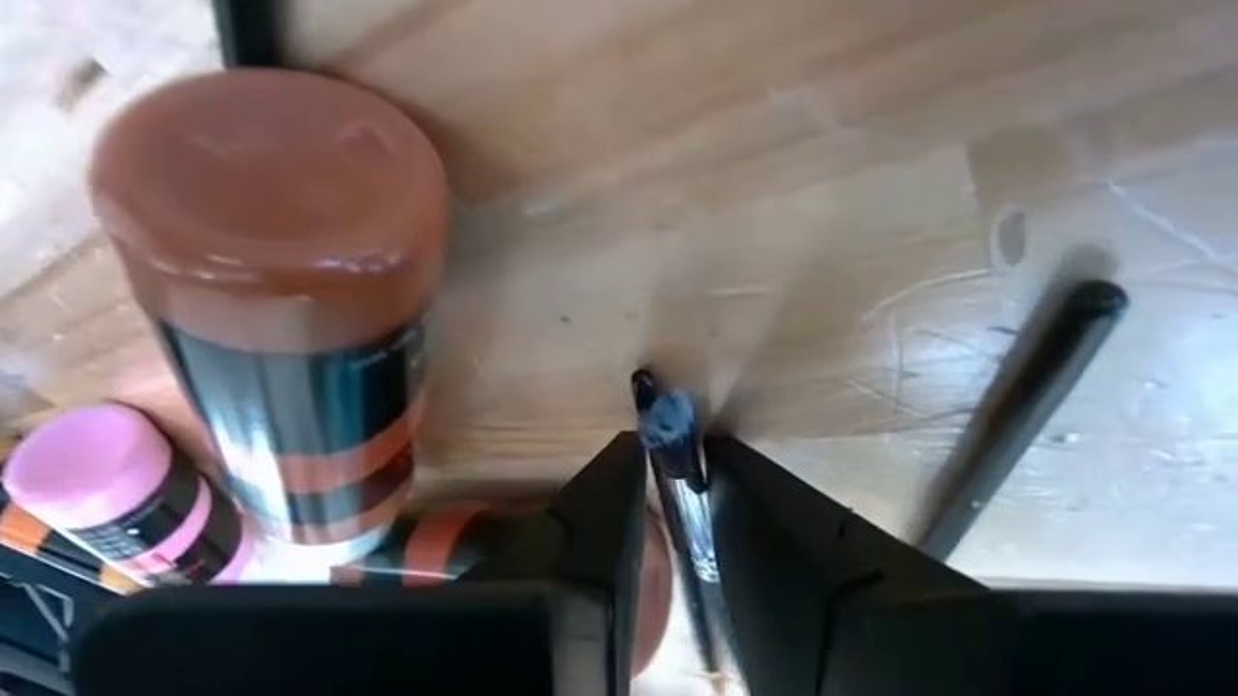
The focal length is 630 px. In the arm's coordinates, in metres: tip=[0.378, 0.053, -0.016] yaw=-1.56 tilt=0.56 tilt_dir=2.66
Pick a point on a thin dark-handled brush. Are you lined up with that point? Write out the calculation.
Thin dark-handled brush: pixel (674, 449)
Spot straight below the gripper: (679, 457)
Gap right in the picture ≈ -0.001 m
Gap up in the picture ≈ 0.005 m
Picture right, in the arm's axes = (cos(yaw), sin(yaw)) = (cos(-1.56), sin(-1.56)) = (0.011, -1.000)
Picture up, in the arm's axes = (-sin(yaw), cos(yaw)) = (1.000, 0.011)
Move = gap right · picture right + gap up · picture up = -0.001 · (0.011, -1.000) + 0.005 · (1.000, 0.011) = (0.005, 0.001) m
Goal = tip + move = (0.378, 0.053) + (0.005, 0.001) = (0.383, 0.054) m
Distance to move = √(0.005² + 0.001²) = 0.005 m
Lined up (within 0.02 m)? 0.005 < 0.02, so yes
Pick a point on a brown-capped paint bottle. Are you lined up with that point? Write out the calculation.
Brown-capped paint bottle: pixel (291, 290)
Spot straight below the gripper: (679, 457)
Gap right in the picture ≈ -0.035 m
Gap up in the picture ≈ 0.053 m
Picture right, in the arm's axes = (cos(yaw), sin(yaw)) = (cos(-1.56), sin(-1.56)) = (0.011, -1.000)
Picture up, in the arm's axes = (-sin(yaw), cos(yaw)) = (1.000, 0.011)
Move = gap right · picture right + gap up · picture up = -0.035 · (0.011, -1.000) + 0.053 · (1.000, 0.011) = (0.053, 0.036) m
Goal = tip + move = (0.378, 0.053) + (0.053, 0.036) = (0.431, 0.089) m
Distance to move = √(0.053² + 0.036²) = 0.064 m
Lined up (within 0.02 m)? 0.064 ≥ 0.02, so no
